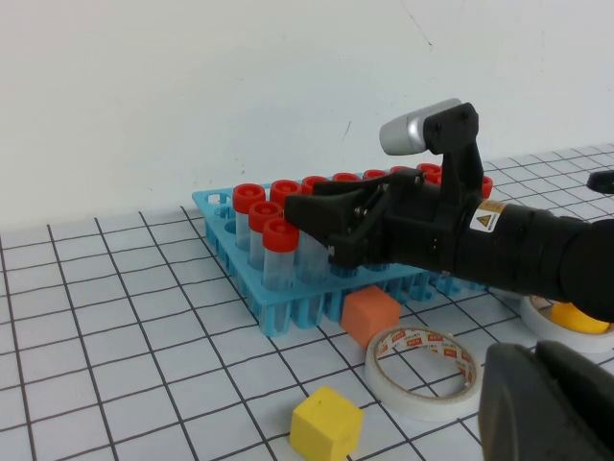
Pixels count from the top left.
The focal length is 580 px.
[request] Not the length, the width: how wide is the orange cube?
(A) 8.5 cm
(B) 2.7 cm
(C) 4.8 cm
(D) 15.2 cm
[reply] (C) 4.8 cm
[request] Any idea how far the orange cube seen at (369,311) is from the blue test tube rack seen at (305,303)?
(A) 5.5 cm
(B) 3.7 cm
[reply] (A) 5.5 cm
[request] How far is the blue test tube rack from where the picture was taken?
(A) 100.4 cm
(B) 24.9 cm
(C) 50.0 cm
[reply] (C) 50.0 cm
